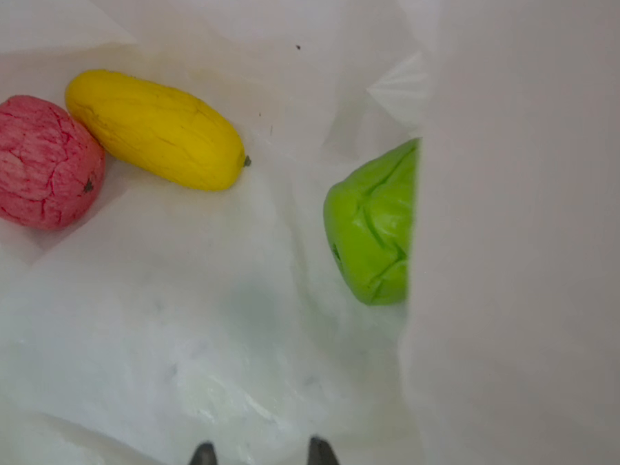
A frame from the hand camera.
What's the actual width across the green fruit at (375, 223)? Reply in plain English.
Approximately 1.8 inches.
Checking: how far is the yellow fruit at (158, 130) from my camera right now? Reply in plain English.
The yellow fruit at (158, 130) sits about 10.7 inches away.
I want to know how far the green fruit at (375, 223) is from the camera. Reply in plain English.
Roughly 9.1 inches from the viewpoint.
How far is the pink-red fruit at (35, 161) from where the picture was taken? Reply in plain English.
That's 9.5 inches.
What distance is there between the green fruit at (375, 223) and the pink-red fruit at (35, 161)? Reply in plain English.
roughly 7.0 inches
